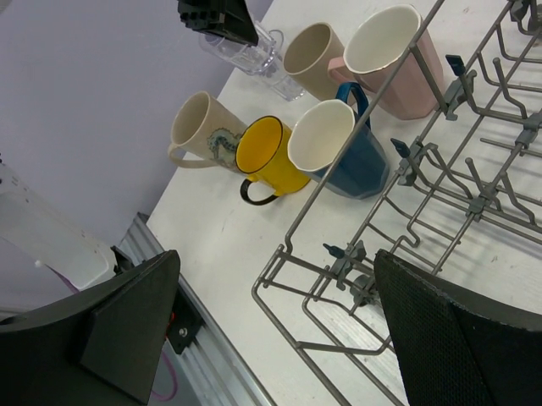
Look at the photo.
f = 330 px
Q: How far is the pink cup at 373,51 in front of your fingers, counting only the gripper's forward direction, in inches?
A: 11.5 in
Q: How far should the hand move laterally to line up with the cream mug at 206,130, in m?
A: left: 0.101 m
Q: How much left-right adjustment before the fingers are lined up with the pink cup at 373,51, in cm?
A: right: 10.9 cm
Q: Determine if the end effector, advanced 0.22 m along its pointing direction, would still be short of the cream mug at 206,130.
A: yes
